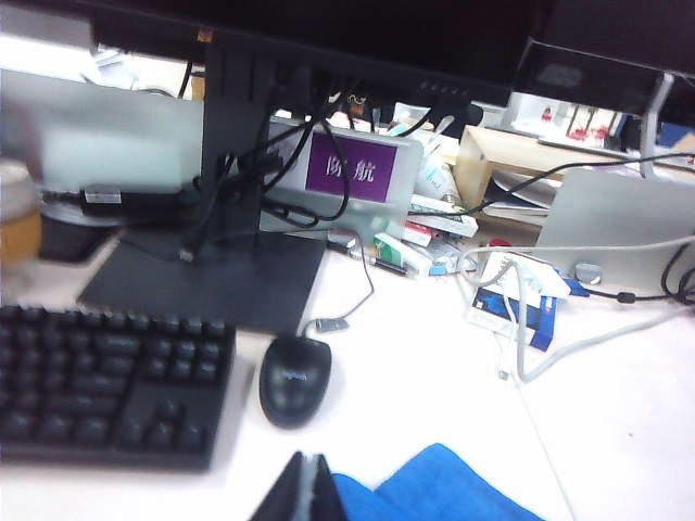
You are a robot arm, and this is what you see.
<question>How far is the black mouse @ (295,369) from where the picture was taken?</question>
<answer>Close to 42.4 centimetres.</answer>
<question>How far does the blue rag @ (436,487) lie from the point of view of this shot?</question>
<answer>37.6 centimetres or so.</answer>
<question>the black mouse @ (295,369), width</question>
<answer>Probably around 5.7 centimetres.</answer>
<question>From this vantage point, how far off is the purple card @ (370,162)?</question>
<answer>The purple card @ (370,162) sits about 64.8 centimetres away.</answer>
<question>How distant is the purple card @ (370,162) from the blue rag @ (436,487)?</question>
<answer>I'd say 41.0 centimetres.</answer>
